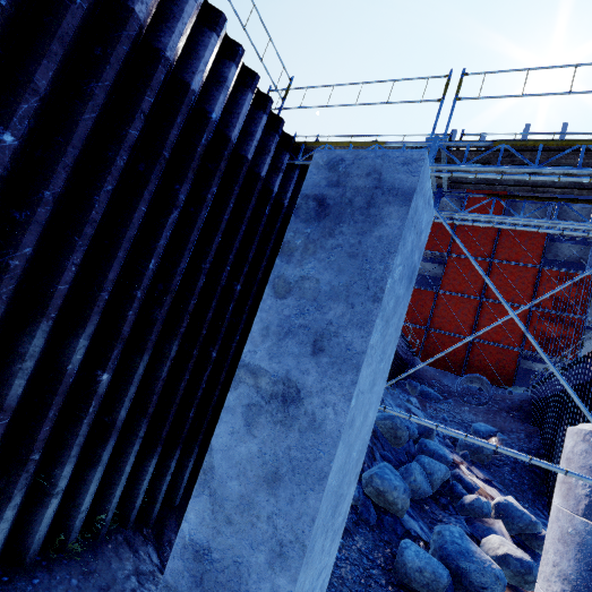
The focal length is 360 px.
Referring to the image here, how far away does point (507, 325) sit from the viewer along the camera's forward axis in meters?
33.1

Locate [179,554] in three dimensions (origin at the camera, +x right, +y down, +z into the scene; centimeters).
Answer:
(-54, 119, 162)

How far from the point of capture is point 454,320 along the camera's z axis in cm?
3497

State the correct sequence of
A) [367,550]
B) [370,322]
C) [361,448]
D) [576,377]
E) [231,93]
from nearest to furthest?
1. [370,322]
2. [361,448]
3. [231,93]
4. [367,550]
5. [576,377]

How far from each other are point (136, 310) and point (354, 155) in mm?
3940

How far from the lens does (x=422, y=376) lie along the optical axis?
2614 cm

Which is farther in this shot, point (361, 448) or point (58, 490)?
point (58, 490)

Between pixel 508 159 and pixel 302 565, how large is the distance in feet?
22.1

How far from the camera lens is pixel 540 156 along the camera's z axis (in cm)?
583

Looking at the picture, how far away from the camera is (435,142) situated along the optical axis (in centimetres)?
613

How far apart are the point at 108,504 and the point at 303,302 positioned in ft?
17.2

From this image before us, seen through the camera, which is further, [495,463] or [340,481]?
[495,463]

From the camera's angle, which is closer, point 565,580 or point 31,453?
point 31,453

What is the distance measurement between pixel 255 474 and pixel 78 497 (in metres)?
4.52

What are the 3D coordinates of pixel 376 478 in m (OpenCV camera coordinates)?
(1.86, 4.23, 8.29)

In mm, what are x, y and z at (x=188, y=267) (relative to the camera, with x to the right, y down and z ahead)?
(-1713, -446, 5752)

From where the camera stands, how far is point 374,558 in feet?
22.3

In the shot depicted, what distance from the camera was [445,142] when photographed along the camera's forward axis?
20.0 ft

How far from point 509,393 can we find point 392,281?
94.4ft

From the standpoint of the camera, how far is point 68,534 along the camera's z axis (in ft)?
15.1

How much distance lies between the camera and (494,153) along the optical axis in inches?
239

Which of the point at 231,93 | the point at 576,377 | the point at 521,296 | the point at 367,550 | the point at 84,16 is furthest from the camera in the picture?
the point at 521,296

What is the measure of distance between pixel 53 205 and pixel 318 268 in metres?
3.37
